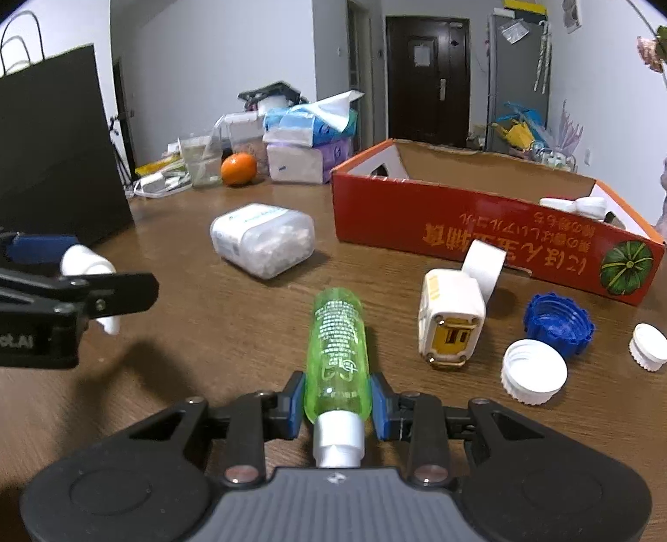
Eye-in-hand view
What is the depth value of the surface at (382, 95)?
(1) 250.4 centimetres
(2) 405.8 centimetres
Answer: 2
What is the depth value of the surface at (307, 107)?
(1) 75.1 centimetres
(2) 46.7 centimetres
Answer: 2
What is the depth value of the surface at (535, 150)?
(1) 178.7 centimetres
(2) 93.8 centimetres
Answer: 1
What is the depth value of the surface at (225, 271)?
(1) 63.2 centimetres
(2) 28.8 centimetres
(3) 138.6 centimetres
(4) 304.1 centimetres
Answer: 2
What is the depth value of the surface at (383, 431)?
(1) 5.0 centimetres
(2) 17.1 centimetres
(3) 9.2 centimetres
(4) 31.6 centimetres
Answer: 3
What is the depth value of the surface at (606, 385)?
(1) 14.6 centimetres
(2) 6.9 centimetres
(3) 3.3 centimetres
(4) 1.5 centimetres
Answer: 1
